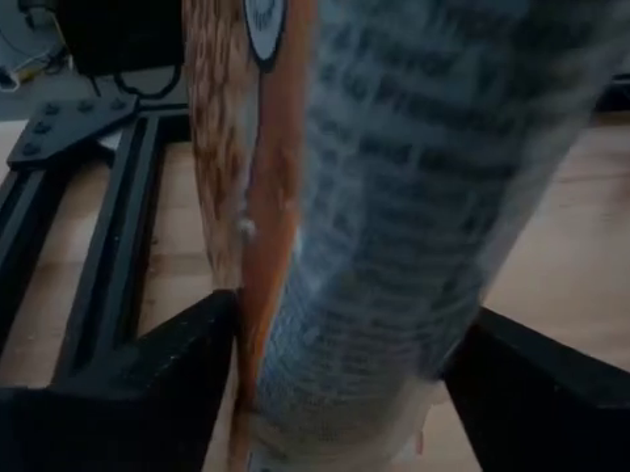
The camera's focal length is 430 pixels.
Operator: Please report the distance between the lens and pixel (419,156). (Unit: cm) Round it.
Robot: 5 centimeters from the camera.
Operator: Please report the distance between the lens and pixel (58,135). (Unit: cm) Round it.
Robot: 24 centimeters from the camera.
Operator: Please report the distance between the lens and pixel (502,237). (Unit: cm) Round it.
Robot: 6 centimeters from the camera.
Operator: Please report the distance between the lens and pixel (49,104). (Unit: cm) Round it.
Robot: 26 centimeters from the camera.
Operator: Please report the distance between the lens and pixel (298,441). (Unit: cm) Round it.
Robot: 8 centimeters from the camera.
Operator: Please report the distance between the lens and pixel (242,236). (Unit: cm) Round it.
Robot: 10 centimeters from the camera.
